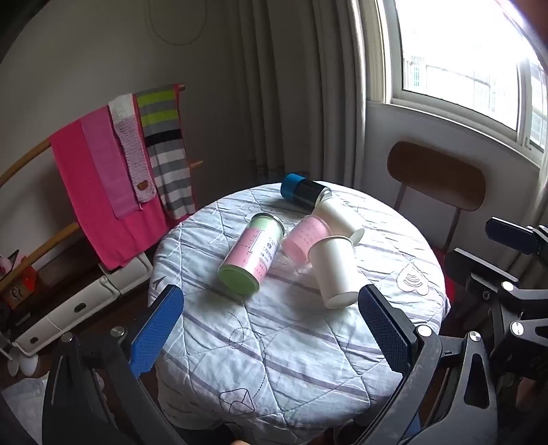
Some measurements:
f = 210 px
| range pixel [401, 76] to pixel [272, 382] (centimetres) | 116.8 |
| pixel [422, 318] vs pixel [401, 76] farther | pixel [401, 76] |
| more distant: pixel [276, 402] or pixel [116, 184] | pixel [116, 184] |
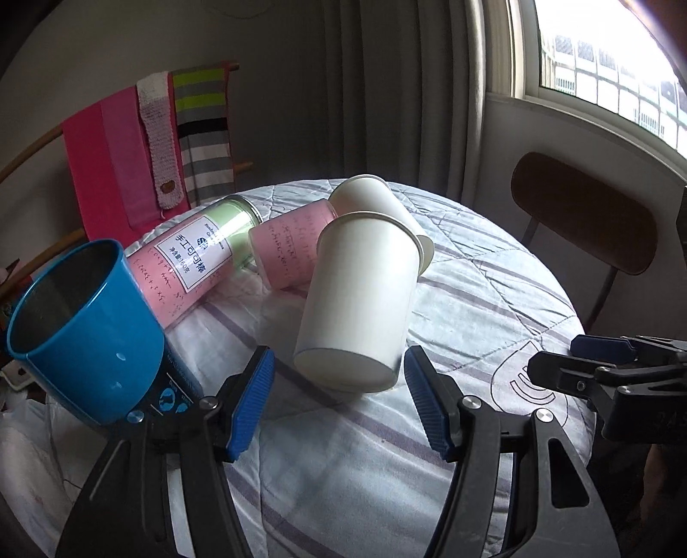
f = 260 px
| range pixel [400, 339] to pixel [208, 182] (centimetres) | 101.3 |
| pixel [301, 357] vs pixel [298, 243] farther | pixel [298, 243] |
| more distant: pixel [496, 449] or pixel [400, 339] | pixel [400, 339] |
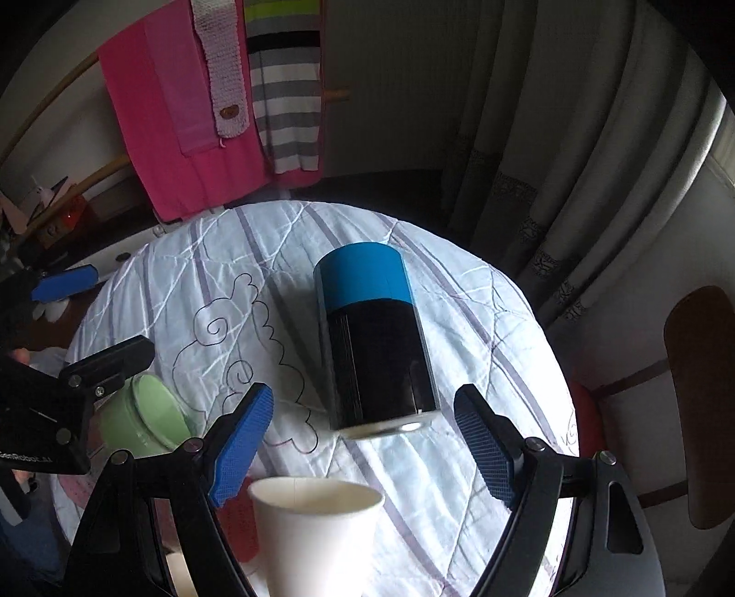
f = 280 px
| range pixel [551, 451] to pixel [219, 393] (centimetres) | 20.3 |
| pixel [551, 451] vs pixel [335, 397] farther | pixel [335, 397] |
| more distant: pixel [263, 276] or pixel [344, 449] | pixel [263, 276] |
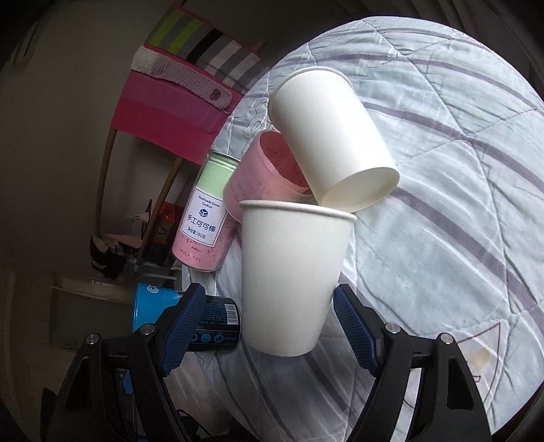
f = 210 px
| range pixel [242, 130] to pixel [333, 75] (centimetres) | 22.0 |
| pixel [285, 306] vs pixel [242, 130] farther | pixel [242, 130] |
| more distant: pixel [218, 155] or pixel [333, 75] | pixel [218, 155] |
